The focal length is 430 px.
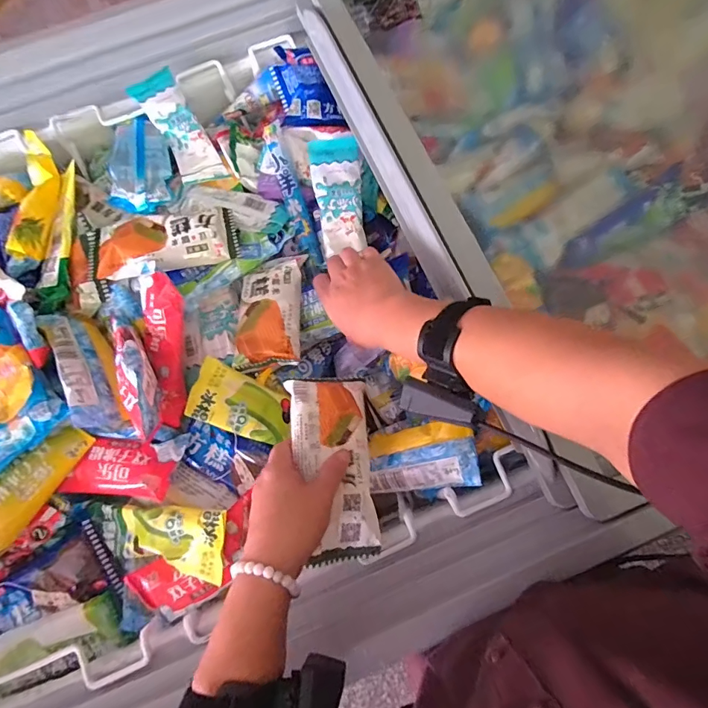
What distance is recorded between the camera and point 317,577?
39.3 cm

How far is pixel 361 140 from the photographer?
0.518 m

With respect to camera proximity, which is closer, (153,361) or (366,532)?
(366,532)

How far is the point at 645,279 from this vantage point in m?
0.495

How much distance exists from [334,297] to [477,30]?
1.618 ft

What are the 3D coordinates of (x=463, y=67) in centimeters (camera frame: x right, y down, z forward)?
(15.9, -41.7, 61.9)

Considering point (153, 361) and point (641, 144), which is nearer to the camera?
point (153, 361)

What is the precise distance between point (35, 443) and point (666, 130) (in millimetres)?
904

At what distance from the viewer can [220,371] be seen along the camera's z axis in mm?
482

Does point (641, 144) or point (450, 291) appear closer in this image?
point (450, 291)

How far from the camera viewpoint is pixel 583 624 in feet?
0.762

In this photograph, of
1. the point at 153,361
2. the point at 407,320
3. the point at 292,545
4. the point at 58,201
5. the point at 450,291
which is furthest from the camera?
the point at 58,201

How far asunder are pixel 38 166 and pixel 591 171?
71.8 cm

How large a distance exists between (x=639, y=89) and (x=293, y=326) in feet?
1.987

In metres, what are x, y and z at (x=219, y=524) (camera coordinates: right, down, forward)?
(-0.135, 0.171, 0.428)

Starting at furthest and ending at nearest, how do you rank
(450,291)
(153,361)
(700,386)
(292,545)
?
1. (153,361)
2. (450,291)
3. (292,545)
4. (700,386)

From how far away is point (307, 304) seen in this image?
1.721 ft

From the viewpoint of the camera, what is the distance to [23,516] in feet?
1.472

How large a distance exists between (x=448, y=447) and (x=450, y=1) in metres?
0.611

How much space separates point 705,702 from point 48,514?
0.566 metres

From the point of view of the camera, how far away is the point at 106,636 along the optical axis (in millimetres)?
449

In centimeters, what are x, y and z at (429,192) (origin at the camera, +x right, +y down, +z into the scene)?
(8.3, -17.8, 47.0)

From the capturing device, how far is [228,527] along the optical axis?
0.430 metres
